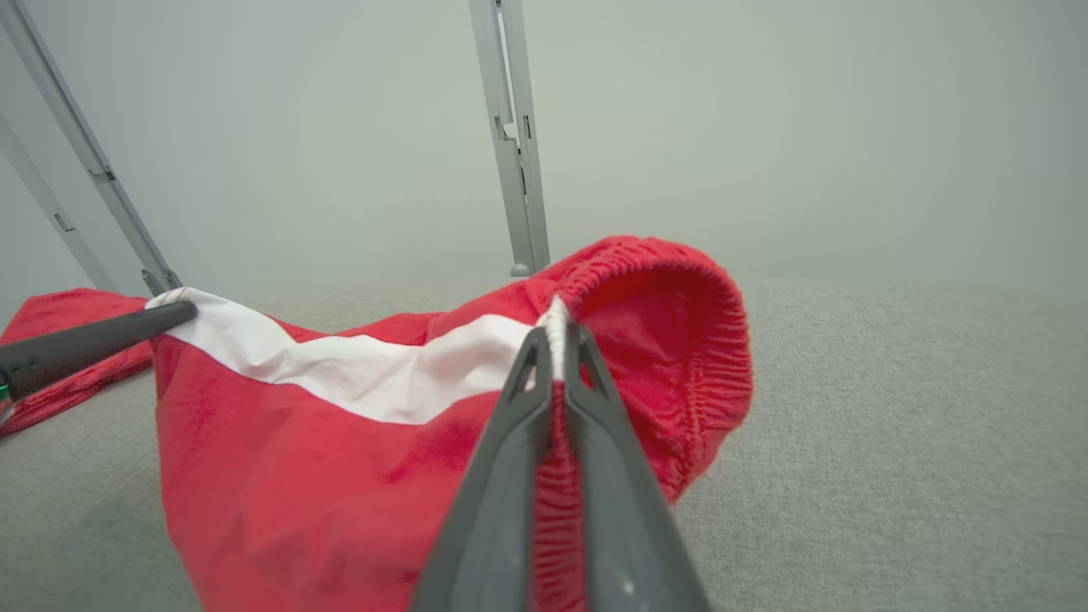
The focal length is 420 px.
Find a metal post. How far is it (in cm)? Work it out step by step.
Location: (514, 171)
Edges: (492, 139), (535, 132)
Size in pixels = √((535 - 492)² + (139 - 132)²) = 44 px
Physical size ≈ 7.5 cm
Depth = focal length · physical size / size in pixels = 420 · 7.5 / 44 = 71.6 cm
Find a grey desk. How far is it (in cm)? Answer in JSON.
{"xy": [892, 443], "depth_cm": 23.3}
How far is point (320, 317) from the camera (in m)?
0.43
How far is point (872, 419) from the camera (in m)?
0.25
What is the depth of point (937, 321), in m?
0.33
